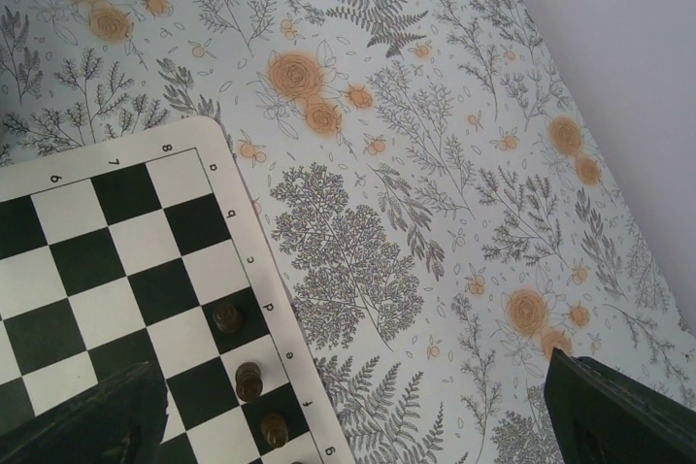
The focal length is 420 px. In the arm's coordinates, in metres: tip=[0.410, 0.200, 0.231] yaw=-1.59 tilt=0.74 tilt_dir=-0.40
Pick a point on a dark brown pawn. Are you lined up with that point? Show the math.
Dark brown pawn: at (247, 376)
Going straight down, the gripper lands at: (273, 352)
Gap right in the image ≈ -0.020 m
Gap up in the image ≈ -0.012 m
Image right, in the arm's axes = (cos(yaw), sin(yaw)) = (cos(-1.59), sin(-1.59)) = (-0.019, -1.000)
Image up, in the arm's axes = (-sin(yaw), cos(yaw)) = (1.000, -0.019)
Move = gap right · image right + gap up · image up = -0.020 · (-0.019, -1.000) + (-0.012) · (1.000, -0.019) = (-0.012, 0.020) m
Target = tip + move = (0.410, 0.200) + (-0.012, 0.020) = (0.398, 0.220) m
Length of the move = √((-0.012)² + 0.020²) = 0.023 m
Lined up (within 0.02 m)? 0.023 ≥ 0.02, so no
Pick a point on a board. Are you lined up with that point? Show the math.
Board: at (104, 238)
Going straight down, the gripper lands at: (273, 352)
Gap right in the image ≈ -0.117 m
Gap up in the image ≈ 0.077 m
Image right, in the arm's axes = (cos(yaw), sin(yaw)) = (cos(-1.59), sin(-1.59)) = (-0.019, -1.000)
Image up, in the arm's axes = (-sin(yaw), cos(yaw)) = (1.000, -0.019)
Move = gap right · image right + gap up · image up = -0.117 · (-0.019, -1.000) + 0.077 · (1.000, -0.019) = (0.079, 0.116) m
Target = tip + move = (0.410, 0.200) + (0.079, 0.116) = (0.489, 0.316) m
Length of the move = √(0.079² + 0.116²) = 0.140 m
Lined up (within 0.02 m)? 0.140 ≥ 0.02, so no
